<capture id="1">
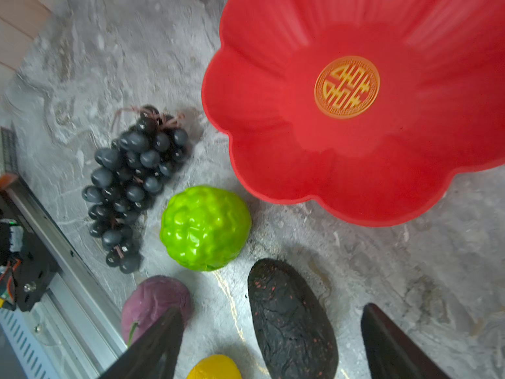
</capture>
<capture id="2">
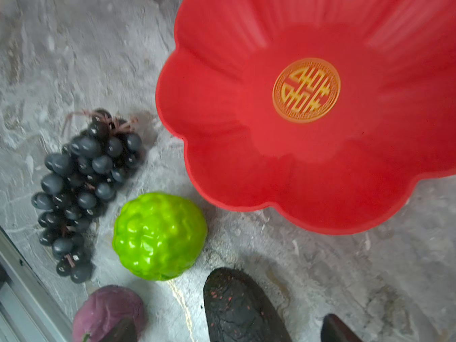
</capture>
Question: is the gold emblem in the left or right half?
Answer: right

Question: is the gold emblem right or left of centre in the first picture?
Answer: right

